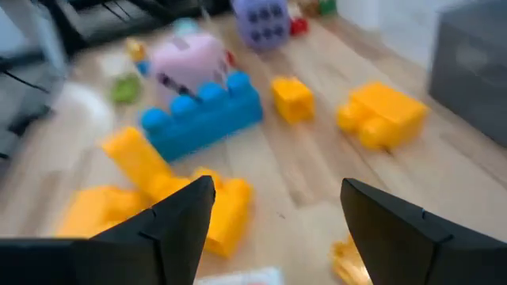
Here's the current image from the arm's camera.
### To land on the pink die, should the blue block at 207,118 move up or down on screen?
Up

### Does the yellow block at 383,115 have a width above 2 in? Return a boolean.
True

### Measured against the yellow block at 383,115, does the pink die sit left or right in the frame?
Left

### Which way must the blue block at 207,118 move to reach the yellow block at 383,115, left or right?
Right

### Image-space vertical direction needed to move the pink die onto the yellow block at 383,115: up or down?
Down

